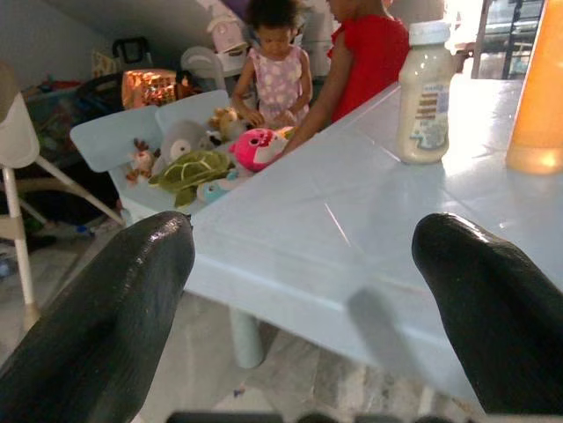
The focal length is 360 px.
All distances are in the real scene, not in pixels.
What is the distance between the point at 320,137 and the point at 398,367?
367 mm

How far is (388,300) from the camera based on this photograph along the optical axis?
20.6 cm

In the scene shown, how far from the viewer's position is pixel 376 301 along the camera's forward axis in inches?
8.13

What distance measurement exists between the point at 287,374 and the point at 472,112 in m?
0.763

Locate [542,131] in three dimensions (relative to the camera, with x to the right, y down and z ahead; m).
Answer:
(0.233, -0.072, 0.324)

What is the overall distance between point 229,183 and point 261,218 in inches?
23.44

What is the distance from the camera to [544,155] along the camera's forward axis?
0.329 metres

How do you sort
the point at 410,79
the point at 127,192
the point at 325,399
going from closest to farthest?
the point at 410,79, the point at 325,399, the point at 127,192

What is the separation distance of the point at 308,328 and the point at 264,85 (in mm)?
1296

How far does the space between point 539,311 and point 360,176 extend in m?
0.315

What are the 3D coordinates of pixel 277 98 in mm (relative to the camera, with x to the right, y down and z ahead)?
(-30, -439, 1400)

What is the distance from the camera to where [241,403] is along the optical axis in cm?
90.1

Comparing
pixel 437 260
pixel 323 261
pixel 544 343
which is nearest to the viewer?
pixel 544 343

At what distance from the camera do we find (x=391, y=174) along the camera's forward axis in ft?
1.214

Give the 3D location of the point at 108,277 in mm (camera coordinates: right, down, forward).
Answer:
(-32, 12, 65)

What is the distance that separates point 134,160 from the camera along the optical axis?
127.1 cm

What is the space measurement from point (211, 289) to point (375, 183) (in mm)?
189

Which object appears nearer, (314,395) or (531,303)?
(531,303)

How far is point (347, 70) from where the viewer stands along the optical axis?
897mm

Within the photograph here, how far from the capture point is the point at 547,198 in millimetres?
301

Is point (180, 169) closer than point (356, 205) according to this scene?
No

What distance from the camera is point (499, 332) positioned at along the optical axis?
0.069 meters

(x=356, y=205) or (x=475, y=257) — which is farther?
(x=356, y=205)
